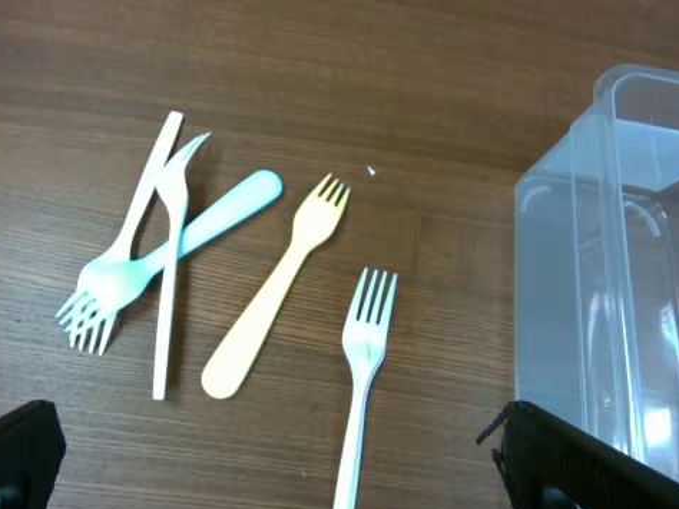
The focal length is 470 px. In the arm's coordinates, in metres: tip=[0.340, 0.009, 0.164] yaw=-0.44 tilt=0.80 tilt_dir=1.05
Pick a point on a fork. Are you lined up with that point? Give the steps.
Fork: at (320, 210)
Where the gripper would land if lowered vertically: (257, 425)
Gap right in the picture: about 0.037 m
Gap up in the picture: about 0.131 m
Picture right, in the arm's axes = (cos(yaw), sin(yaw)) = (cos(-0.44), sin(-0.44)) = (0.905, -0.426)
Picture up, in the arm's axes = (-sin(yaw), cos(yaw)) = (0.426, 0.905)
Move = gap right * picture right + gap up * picture up = 0.037 * (0.905, -0.426) + 0.131 * (0.426, 0.905) = (0.089, 0.103) m
Goal = tip + move = (0.340, 0.009) + (0.089, 0.103) = (0.429, 0.112) m
Length of the move = sqrt(0.089^2 + 0.103^2) = 0.136 m
Lined up (within 0.02 m)? 0.136 >= 0.02, so no
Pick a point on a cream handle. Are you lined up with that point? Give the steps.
Cream handle: at (228, 366)
Where the gripper would land if lowered vertically: (257, 425)
Gap right in the picture: about -0.018 m
Gap up in the picture: about 0.033 m
Picture right, in the arm's axes = (cos(yaw), sin(yaw)) = (cos(-0.44), sin(-0.44)) = (0.905, -0.426)
Picture up, in the arm's axes = (-sin(yaw), cos(yaw)) = (0.426, 0.905)
Move = gap right * picture right + gap up * picture up = -0.018 * (0.905, -0.426) + 0.033 * (0.426, 0.905) = (-0.002, 0.038) m
Goal = tip + move = (0.340, 0.009) + (-0.002, 0.038) = (0.338, 0.047) m
Length of the move = sqrt((-0.002)^2 + 0.038^2) = 0.038 m
Lined up (within 0.02 m)? 0.038 >= 0.02, so no
